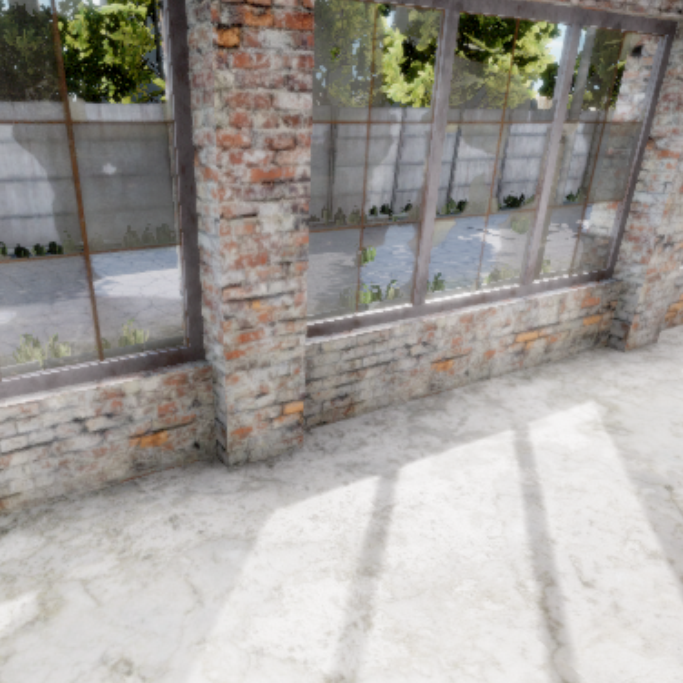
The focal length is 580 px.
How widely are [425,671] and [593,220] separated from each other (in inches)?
208

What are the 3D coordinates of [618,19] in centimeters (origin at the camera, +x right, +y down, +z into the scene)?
(213, -250, 520)

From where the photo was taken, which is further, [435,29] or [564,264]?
[435,29]

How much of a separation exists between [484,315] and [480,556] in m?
2.50

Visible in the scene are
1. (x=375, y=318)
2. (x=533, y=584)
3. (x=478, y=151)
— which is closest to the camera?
(x=533, y=584)

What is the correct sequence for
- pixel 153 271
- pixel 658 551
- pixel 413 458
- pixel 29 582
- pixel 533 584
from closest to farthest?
pixel 29 582 < pixel 533 584 < pixel 658 551 < pixel 413 458 < pixel 153 271

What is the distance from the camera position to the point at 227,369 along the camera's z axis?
360 centimetres

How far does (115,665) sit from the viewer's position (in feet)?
7.54

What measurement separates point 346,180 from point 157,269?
9.53 metres

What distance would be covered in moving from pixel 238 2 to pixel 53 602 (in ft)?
10.2

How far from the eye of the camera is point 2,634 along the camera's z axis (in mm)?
2387

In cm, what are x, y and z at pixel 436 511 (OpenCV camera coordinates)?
(56, 105, 355)

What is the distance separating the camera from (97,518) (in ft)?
10.6

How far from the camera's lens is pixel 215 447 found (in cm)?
395

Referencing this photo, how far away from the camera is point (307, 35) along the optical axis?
3301 millimetres

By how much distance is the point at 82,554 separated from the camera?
9.60 feet

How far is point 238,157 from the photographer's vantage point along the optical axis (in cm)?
325

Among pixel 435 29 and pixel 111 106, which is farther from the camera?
pixel 435 29

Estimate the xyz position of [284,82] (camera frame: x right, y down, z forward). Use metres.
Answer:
(-0.34, -1.38, 3.29)

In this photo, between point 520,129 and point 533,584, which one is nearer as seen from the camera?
point 533,584

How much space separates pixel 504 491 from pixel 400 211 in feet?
67.4

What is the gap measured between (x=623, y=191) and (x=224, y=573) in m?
5.26

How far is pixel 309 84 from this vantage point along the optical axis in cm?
339
